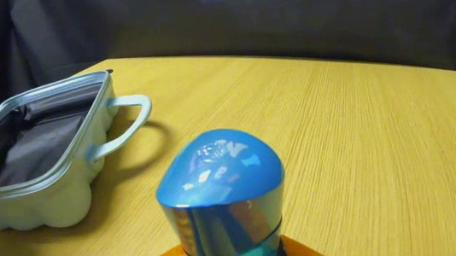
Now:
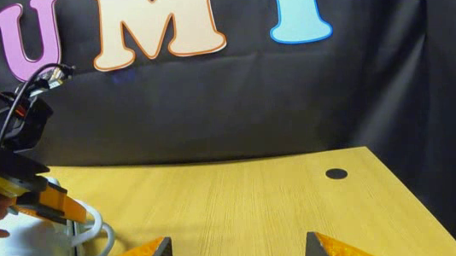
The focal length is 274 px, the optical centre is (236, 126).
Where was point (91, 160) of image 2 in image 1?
[164, 50]
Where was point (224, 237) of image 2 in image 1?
[324, 140]
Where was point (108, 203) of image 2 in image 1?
[168, 90]
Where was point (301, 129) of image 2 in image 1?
[428, 34]
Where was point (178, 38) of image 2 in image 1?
out of view
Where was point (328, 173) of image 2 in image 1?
out of view
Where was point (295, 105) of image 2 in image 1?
[423, 2]
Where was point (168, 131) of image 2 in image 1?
[263, 14]
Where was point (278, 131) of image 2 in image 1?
[401, 32]
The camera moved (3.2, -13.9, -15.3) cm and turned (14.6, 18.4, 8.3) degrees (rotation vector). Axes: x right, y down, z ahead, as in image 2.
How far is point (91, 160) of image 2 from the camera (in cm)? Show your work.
Match in image 1: (164, 50)
Lens distortion: too large to triangulate
Depth by eye: about 78.5 cm
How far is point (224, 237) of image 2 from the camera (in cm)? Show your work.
Match in image 1: (324, 140)
Lens distortion: too large to triangulate
Depth by eye: about 45.5 cm
